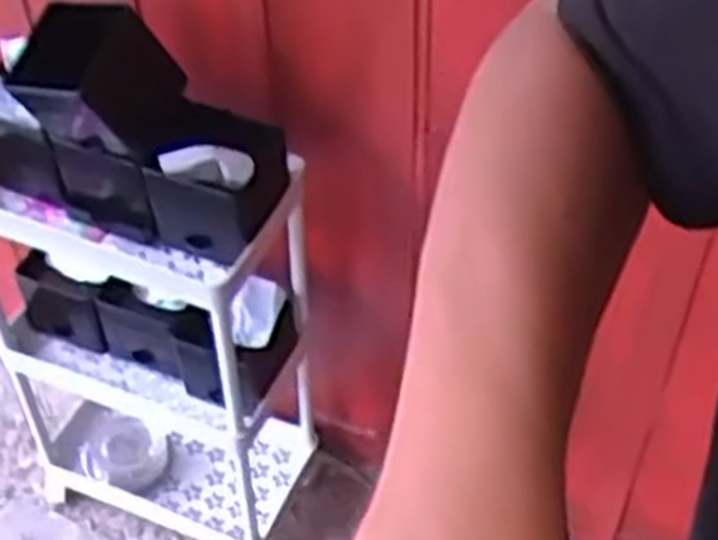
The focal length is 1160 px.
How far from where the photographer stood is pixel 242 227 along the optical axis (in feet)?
4.073

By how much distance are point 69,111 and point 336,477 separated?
2.462 feet

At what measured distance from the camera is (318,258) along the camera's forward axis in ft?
4.535

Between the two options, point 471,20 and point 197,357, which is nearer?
point 471,20

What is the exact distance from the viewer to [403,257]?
1447mm

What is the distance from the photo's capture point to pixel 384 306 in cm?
150.2

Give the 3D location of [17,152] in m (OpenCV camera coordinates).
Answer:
(-0.380, -0.131, 1.296)

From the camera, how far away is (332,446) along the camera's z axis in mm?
1678

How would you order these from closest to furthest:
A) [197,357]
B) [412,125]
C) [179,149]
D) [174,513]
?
[179,149] → [412,125] → [197,357] → [174,513]

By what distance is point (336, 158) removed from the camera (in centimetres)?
126.4

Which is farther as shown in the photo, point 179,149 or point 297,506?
point 297,506

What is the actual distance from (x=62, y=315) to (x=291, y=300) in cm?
29.5

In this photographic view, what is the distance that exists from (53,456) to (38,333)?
0.268 metres

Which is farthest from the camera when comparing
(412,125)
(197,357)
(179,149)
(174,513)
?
(174,513)

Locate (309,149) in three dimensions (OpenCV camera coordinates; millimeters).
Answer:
(-52, -127, 1228)

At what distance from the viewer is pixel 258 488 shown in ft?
5.403

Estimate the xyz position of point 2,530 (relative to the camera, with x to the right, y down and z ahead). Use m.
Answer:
(-0.514, 0.375, 1.664)

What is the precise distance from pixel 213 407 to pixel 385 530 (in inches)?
46.83

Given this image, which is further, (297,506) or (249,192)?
(297,506)

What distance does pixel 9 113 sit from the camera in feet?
4.158

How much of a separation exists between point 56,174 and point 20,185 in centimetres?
4.3

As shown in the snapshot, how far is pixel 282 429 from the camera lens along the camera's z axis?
65.25 inches

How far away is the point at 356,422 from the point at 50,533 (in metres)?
0.467
